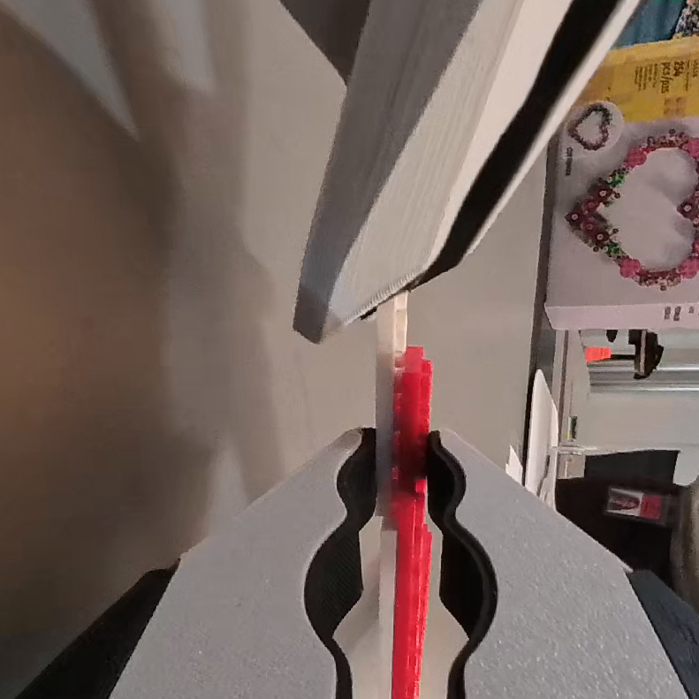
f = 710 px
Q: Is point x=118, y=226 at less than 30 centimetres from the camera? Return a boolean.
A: True
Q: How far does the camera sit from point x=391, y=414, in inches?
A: 5.1 inches.
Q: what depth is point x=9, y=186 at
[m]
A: 0.104 metres.
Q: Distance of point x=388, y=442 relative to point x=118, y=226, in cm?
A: 5.7 centimetres.
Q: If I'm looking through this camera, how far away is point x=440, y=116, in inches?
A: 3.7 inches.
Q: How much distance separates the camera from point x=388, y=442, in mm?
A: 130 millimetres.
